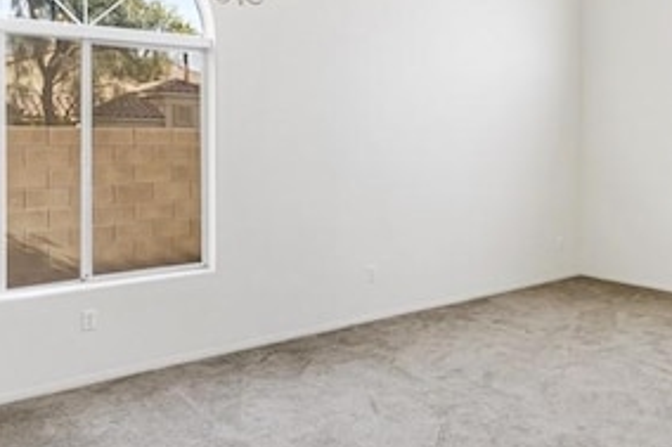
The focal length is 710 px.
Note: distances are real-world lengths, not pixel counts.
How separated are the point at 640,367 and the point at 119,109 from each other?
3.60 meters

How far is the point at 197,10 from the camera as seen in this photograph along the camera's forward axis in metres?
4.67

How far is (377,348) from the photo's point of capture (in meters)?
4.94

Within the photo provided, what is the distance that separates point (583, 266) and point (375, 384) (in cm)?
359

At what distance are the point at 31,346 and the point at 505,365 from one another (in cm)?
273

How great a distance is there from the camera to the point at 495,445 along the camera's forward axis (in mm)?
3369

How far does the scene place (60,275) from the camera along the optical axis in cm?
447

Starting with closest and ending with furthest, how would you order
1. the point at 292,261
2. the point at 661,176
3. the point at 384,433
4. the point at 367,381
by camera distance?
the point at 384,433, the point at 367,381, the point at 292,261, the point at 661,176

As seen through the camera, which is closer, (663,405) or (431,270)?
(663,405)

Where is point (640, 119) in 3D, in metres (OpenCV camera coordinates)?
(2.88, -0.98, 6.29)

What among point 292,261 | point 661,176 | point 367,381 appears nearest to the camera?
point 367,381

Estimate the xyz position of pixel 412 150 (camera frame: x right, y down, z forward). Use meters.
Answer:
(0.64, -0.60, 5.66)

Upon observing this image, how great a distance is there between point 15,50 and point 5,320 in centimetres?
148

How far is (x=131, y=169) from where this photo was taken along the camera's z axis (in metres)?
4.63

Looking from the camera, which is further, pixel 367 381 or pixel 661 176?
pixel 661 176

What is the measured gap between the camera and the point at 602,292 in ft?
20.6

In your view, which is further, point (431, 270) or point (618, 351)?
point (431, 270)

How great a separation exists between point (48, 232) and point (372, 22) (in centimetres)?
265

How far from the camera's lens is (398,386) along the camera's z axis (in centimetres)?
420

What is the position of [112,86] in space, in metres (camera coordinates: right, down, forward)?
(-1.34, -0.86, 4.50)

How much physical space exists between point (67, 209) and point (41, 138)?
443 millimetres

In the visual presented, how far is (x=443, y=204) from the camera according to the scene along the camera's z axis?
5.91m

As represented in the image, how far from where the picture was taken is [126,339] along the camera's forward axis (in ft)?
15.0
